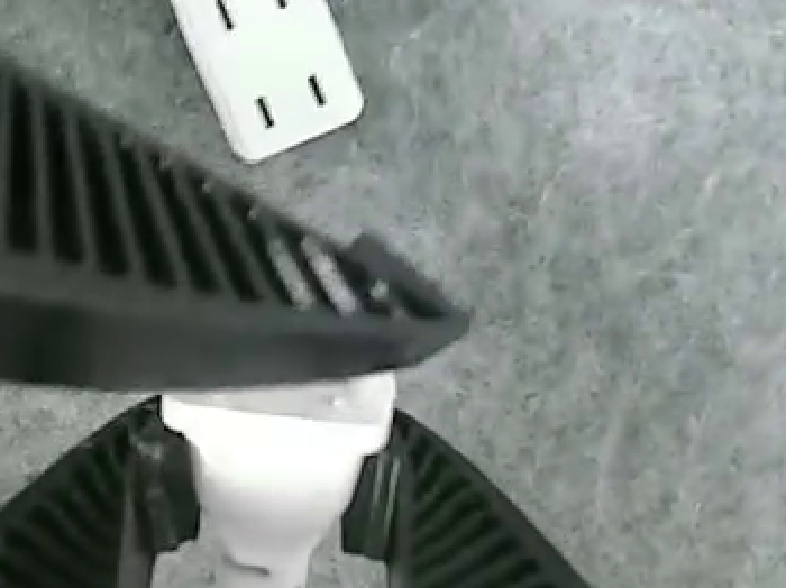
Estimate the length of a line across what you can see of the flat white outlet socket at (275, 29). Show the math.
Physical size ≈ 3.3 cm
Edges: (195, 62), (328, 8)
Size in the image = √((328 - 195)² + (62 - 8)²) = 144 px
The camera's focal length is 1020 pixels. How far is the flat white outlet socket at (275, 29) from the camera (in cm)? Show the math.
Depth = focal length · physical size / size in the image = 1020 · 3.3 / 144 = 23.4 cm
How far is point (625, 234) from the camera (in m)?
0.27
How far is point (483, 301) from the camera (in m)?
0.27
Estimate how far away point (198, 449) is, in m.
0.12
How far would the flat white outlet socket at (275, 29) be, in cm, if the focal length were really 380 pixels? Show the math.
Depth = focal length · physical size / size in the image = 380 · 3.3 / 144 = 8.7 cm
